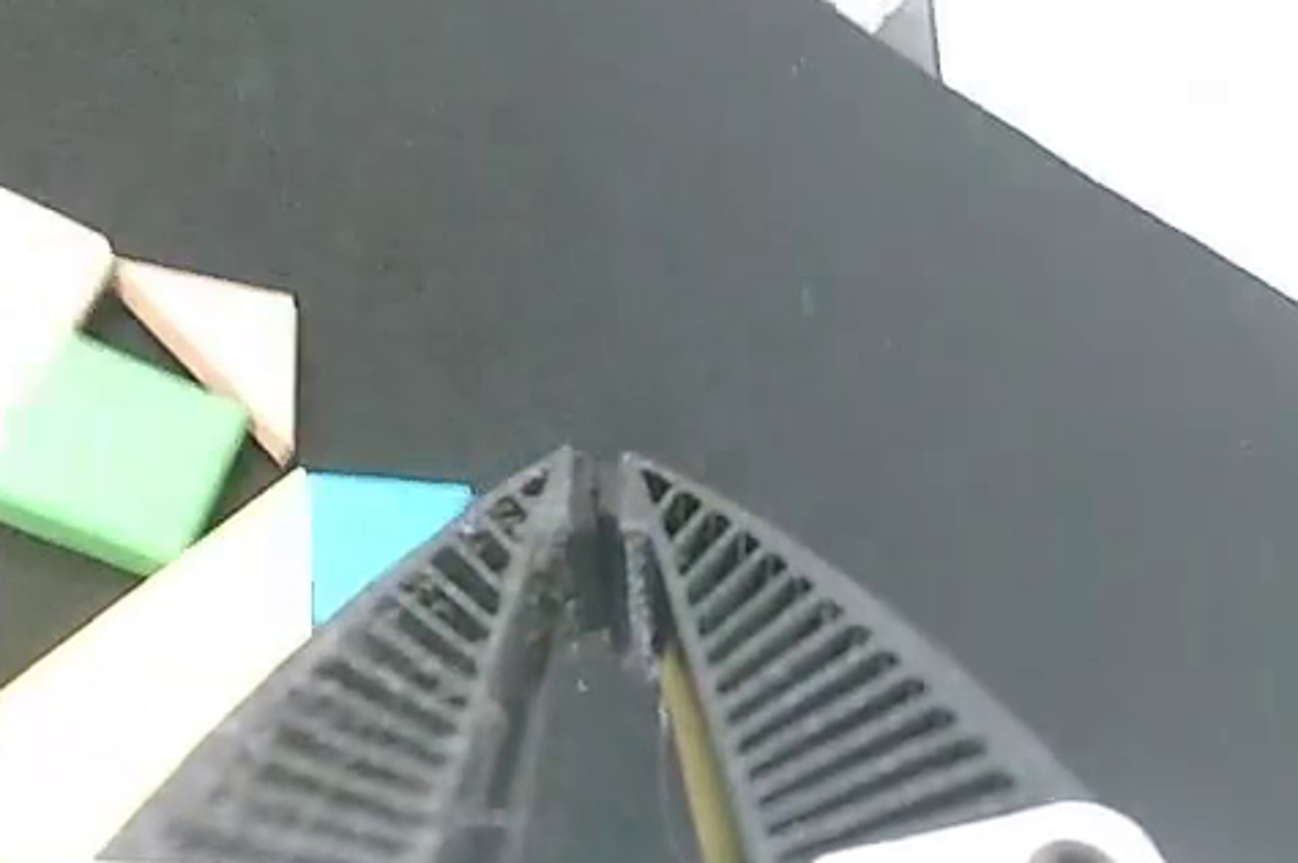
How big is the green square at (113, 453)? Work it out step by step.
Actual size ≈ 3.6 cm
Opposite edges: (74, 546), (151, 366)
Size in the image = √((151 - 74)² + (546 - 366)²) = 196 px
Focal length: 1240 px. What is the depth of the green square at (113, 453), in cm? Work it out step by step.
Distance from the camera = focal length × actual size / size in the image = 1240 × 3.6 / 196 = 22.8 cm
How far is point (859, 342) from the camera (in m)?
0.37
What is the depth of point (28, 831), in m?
0.18
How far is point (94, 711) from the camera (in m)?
0.20
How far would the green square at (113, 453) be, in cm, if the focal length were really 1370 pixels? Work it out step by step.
Distance from the camera = focal length × actual size / size in the image = 1370 × 3.6 / 196 = 25.2 cm
